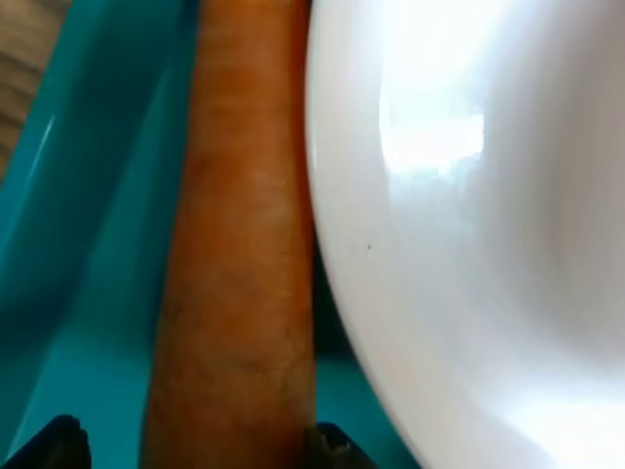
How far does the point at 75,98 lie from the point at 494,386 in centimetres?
8.6

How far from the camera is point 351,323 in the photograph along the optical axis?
0.315ft

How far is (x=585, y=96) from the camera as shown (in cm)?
11.3

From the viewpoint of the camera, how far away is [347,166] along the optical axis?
9.6 centimetres

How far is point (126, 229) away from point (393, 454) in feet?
0.219

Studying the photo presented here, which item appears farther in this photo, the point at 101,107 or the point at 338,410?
the point at 338,410

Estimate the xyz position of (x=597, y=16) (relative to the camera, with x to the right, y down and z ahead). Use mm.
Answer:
(46, -36, 111)

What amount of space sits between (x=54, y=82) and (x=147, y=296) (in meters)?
0.042

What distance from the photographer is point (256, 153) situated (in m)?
0.092

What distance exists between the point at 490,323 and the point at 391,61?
4.8 cm

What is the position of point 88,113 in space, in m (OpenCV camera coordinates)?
(-0.037, -0.020, 0.099)

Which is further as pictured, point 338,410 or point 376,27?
point 338,410

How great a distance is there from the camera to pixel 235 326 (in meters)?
0.092

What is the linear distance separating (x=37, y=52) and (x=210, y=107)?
40mm

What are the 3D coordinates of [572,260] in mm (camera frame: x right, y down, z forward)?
(44, 4, 117)

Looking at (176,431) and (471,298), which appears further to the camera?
(471,298)

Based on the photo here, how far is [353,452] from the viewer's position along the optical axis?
84 mm

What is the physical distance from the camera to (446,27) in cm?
10.6

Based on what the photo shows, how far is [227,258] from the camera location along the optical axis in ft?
0.301

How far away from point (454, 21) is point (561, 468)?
0.257ft

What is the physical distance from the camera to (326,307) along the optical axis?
0.376 feet
